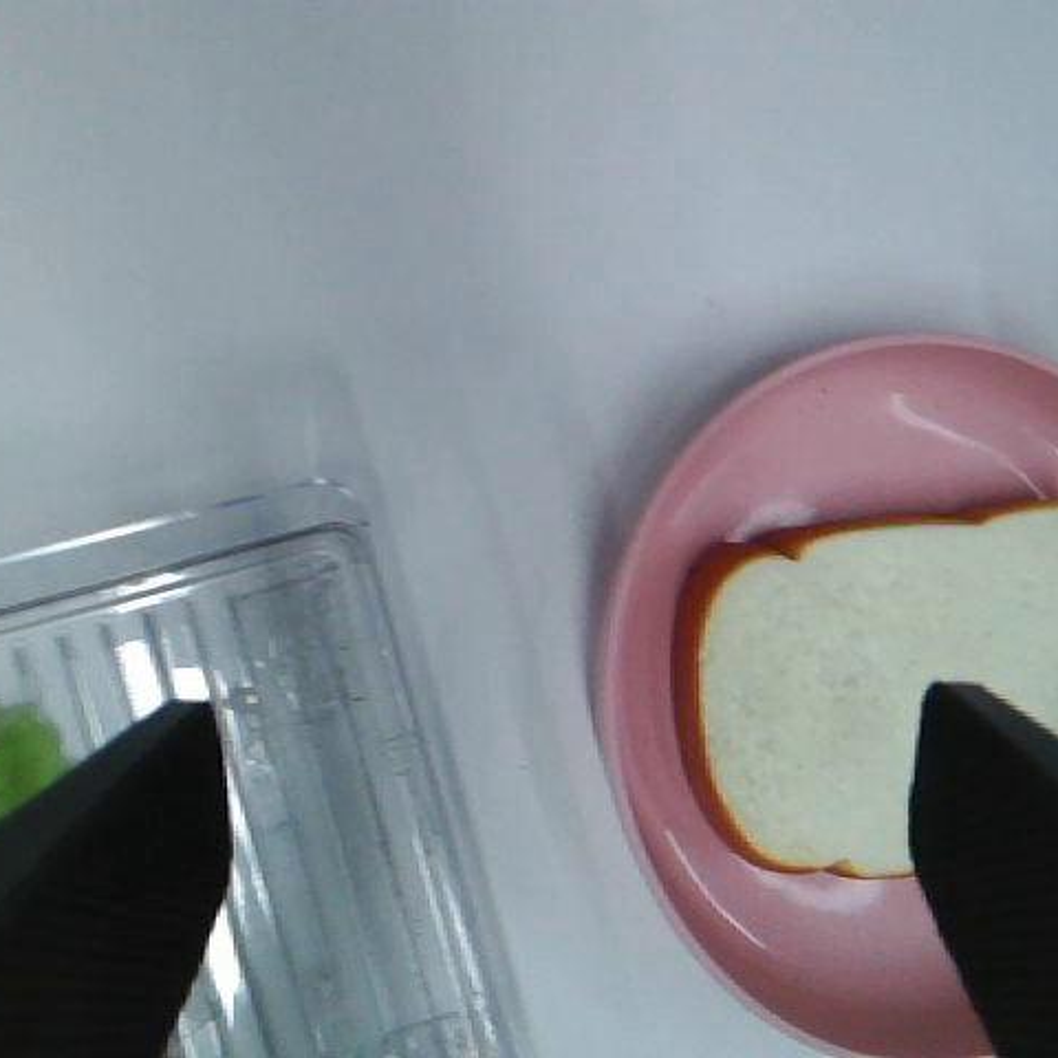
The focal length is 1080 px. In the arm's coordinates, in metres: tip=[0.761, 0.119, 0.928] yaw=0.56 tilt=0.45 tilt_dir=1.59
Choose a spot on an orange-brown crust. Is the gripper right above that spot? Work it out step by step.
Orange-brown crust: at (717, 560)
Spot straight below the gripper: (383, 600)
Gap right in the image ≈ 0.096 m
Gap up in the image ≈ 0.012 m
Image right, in the arm's axes = (cos(yaw), sin(yaw)) = (cos(0.56), sin(0.56)) = (0.847, 0.531)
Image up, in the arm's axes = (-sin(yaw), cos(yaw)) = (-0.531, 0.847)
Move = gap right × image right + gap up × image up = 0.096 × (0.847, 0.531) + 0.012 × (-0.531, 0.847) = (0.075, 0.061) m
New position = tip + move = (0.761, 0.119) + (0.075, 0.061) = (0.836, 0.180) m
Distance to move = √(0.075² + 0.061²) = 0.097 m
Lined up (within 0.02 m)? 0.097 ≥ 0.02, so no
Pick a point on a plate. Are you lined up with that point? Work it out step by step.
Plate: at (909, 424)
Spot straight below the gripper: (383, 600)
Gap right in the image ≈ 0.163 m
Gap up in the image ≈ 0.055 m
Image right, in the arm's axes = (cos(yaw), sin(yaw)) = (cos(0.56), sin(0.56)) = (0.847, 0.531)
Image up, in the arm's axes = (-sin(yaw), cos(yaw)) = (-0.531, 0.847)
Move = gap right × image right + gap up × image up = 0.163 × (0.847, 0.531) + 0.055 × (-0.531, 0.847) = (0.109, 0.133) m
New position = tip + move = (0.761, 0.119) + (0.109, 0.133) = (0.870, 0.252) m
Distance to move = √(0.109² + 0.133²) = 0.172 m
Lined up (within 0.02 m)? 0.172 ≥ 0.02, so no
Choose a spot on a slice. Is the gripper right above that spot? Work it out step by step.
Slice: at (816, 633)
Spot straight below the gripper: (383, 600)
Gap right in the image ≈ 0.121 m
Gap up in the image ≈ -0.008 m
Image right, in the arm's axes = (cos(yaw), sin(yaw)) = (cos(0.56), sin(0.56)) = (0.847, 0.531)
Image up, in the arm's axes = (-sin(yaw), cos(yaw)) = (-0.531, 0.847)
Move = gap right × image right + gap up × image up = 0.121 × (0.847, 0.531) + (-0.008) × (-0.531, 0.847) = (0.107, 0.057) m
New position = tip + move = (0.761, 0.119) + (0.107, 0.057) = (0.868, 0.176) m
Distance to move = √(0.107² + 0.057²) = 0.121 m
Lined up (within 0.02 m)? 0.121 ≥ 0.02, so no
